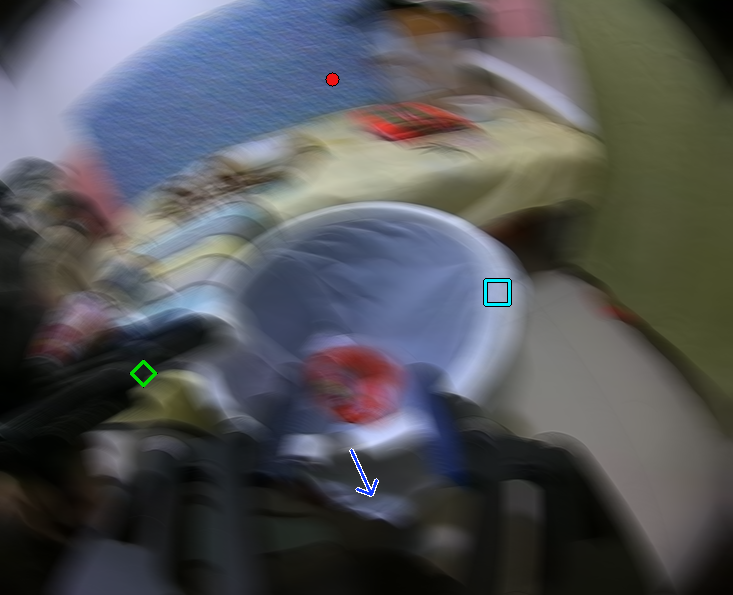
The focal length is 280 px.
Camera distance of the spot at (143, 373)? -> ~9.1 centimetres
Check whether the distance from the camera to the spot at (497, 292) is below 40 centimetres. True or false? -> True
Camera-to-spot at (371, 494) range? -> ~16.1 centimetres
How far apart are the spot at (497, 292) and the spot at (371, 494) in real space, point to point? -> ~15.8 centimetres
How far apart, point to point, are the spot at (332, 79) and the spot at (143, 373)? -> ~149.7 centimetres
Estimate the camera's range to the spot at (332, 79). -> ~106.3 centimetres
